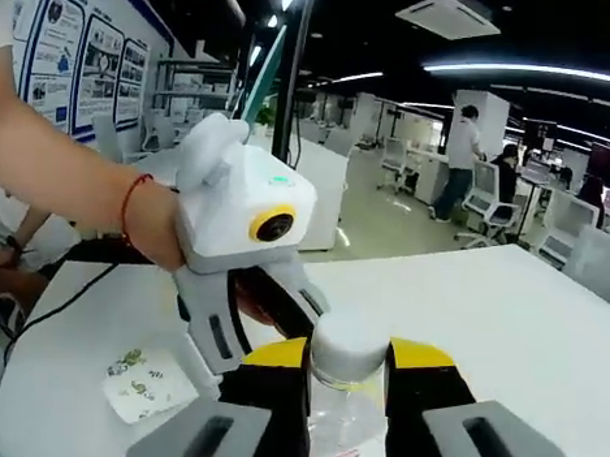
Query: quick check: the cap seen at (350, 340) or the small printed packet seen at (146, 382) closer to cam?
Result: The cap is in front.
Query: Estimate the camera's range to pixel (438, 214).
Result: Roughly 3.288 m.
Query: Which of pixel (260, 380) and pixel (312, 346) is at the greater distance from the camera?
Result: That's pixel (312, 346).
